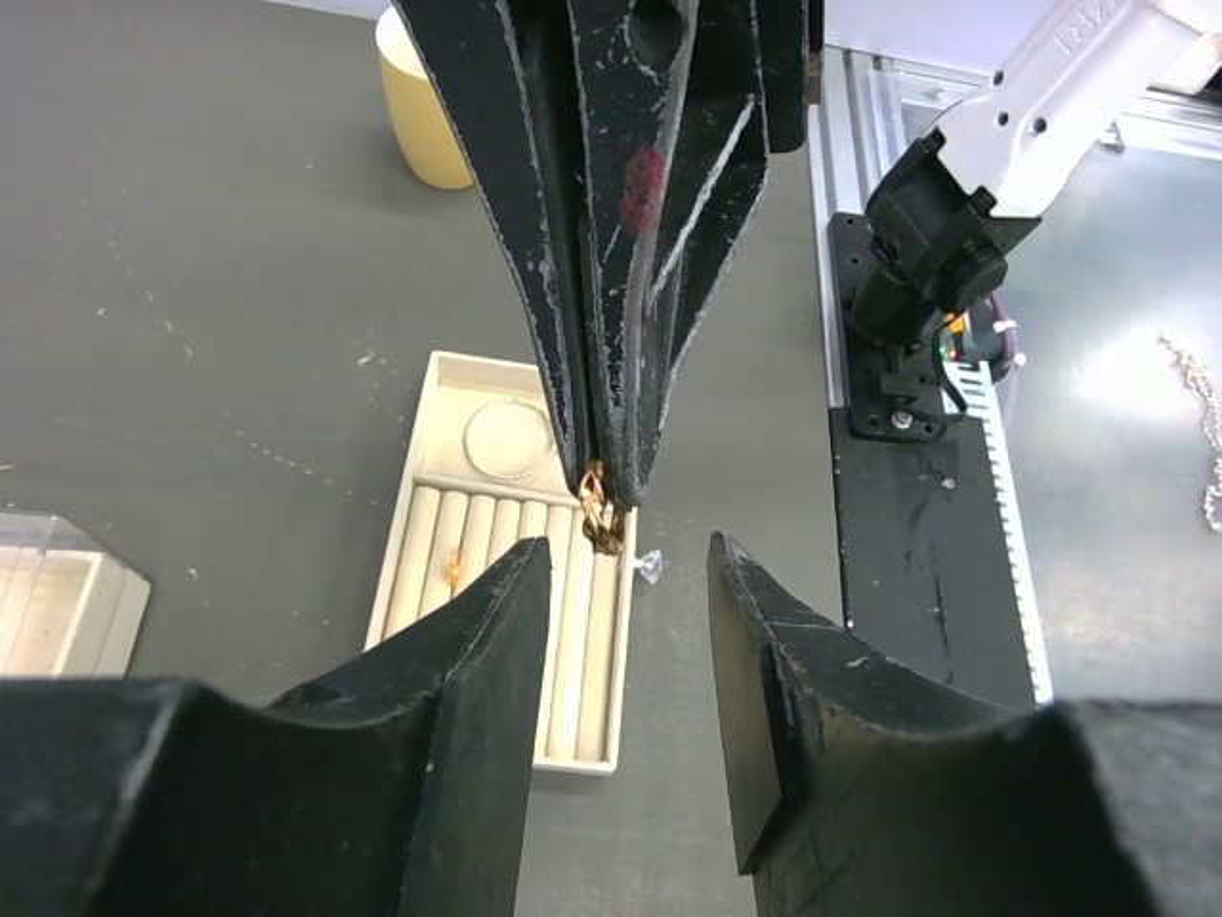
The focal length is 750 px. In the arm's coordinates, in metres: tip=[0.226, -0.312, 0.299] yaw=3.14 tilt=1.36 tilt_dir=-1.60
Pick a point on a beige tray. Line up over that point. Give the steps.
Beige tray: at (482, 488)
Going straight down, the gripper lands at: (625, 555)
Gap right in the image: about -0.054 m
Gap up in the image: about 0.135 m
Image right, in the arm's axes = (cos(yaw), sin(yaw)) = (cos(3.14), sin(3.14)) = (-1.000, 0.002)
Image up, in the arm's axes = (-sin(yaw), cos(yaw)) = (-0.002, -1.000)
Move = gap right * image right + gap up * image up = -0.054 * (-1.000, 0.002) + 0.135 * (-0.002, -1.000) = (0.054, -0.135) m
Target = tip + move = (0.226, -0.312) + (0.054, -0.135) = (0.280, -0.447) m
Length of the move = sqrt(0.054^2 + (-0.135)^2) = 0.145 m
Lined up before the move (within 0.02 m)? 0.145 >= 0.02, so no
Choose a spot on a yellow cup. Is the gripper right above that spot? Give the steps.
Yellow cup: at (422, 128)
Going straight down, the gripper lands at: (625, 555)
Gap right in the image: about -0.113 m
Gap up in the image: about 0.372 m
Image right, in the arm's axes = (cos(yaw), sin(yaw)) = (cos(3.14), sin(3.14)) = (-1.000, 0.002)
Image up, in the arm's axes = (-sin(yaw), cos(yaw)) = (-0.002, -1.000)
Move = gap right * image right + gap up * image up = -0.113 * (-1.000, 0.002) + 0.372 * (-0.002, -1.000) = (0.112, -0.372) m
Target = tip + move = (0.226, -0.312) + (0.112, -0.372) = (0.338, -0.684) m
Length of the move = sqrt(0.112^2 + (-0.372)^2) = 0.388 m
Lined up (within 0.02 m)? 0.388 >= 0.02, so no
